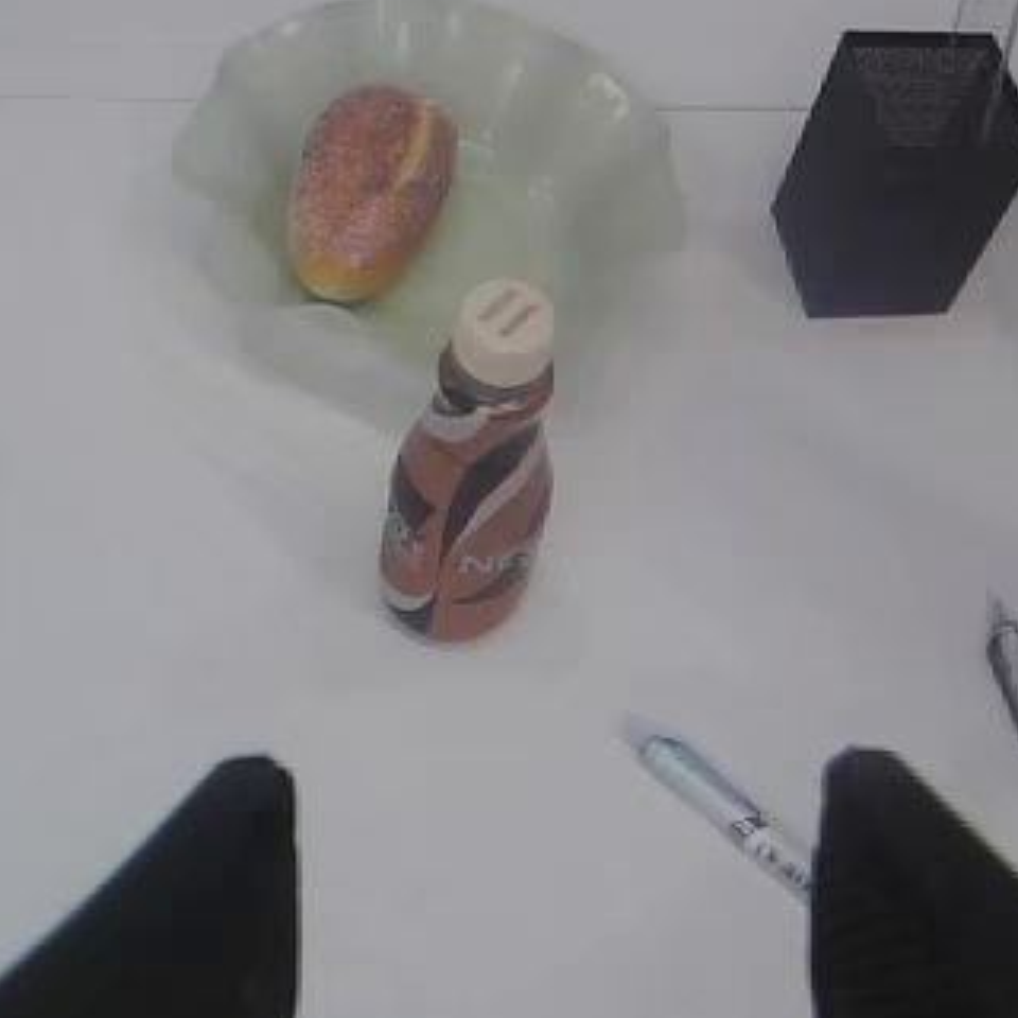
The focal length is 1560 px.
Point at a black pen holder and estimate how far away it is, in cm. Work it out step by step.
Location: (914, 157)
Endpoints: (848, 314), (965, 35)
Apparent size = sqrt((965 - 848)^2 + (314 - 35)^2) = 303 px
Physical size ≈ 13.0 cm
Distance = focal length * physical size / apparent size = 1560 * 13.0 / 303 = 66.9 cm
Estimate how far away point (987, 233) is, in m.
0.690
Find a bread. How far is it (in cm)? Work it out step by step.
Location: (376, 170)
Endpoints: (332, 301), (402, 90)
Apparent size = sqrt((402 - 332)^2 + (301 - 90)^2) = 222 px
Physical size ≈ 9.8 cm
Distance = focal length * physical size / apparent size = 1560 * 9.8 / 222 = 68.9 cm
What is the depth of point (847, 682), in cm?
61.3
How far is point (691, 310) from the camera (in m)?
0.714
